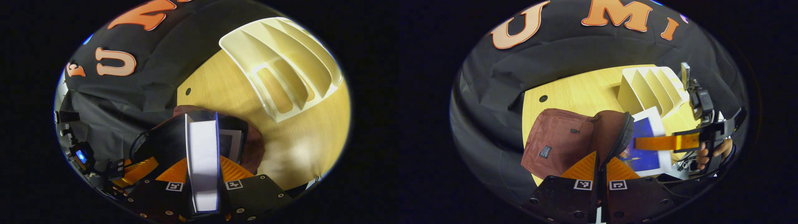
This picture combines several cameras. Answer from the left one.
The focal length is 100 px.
- the book near [203, 155] z distance from camera: 102 mm
- the spot at [120, 89] depth from viewpoint: 475 mm
- distance between the spot at [169, 99] and the book near [203, 155]: 704 mm
- the spot at [199, 154] distance from lens: 103 mm
- range the spot at [199, 154] to the spot at [120, 89]: 676 mm
- range to the spot at [204, 139]: 107 mm
- distance the spot at [147, 95] to the spot at [175, 172]: 665 mm
- sensor-to-spot at [175, 172] distance: 96 mm
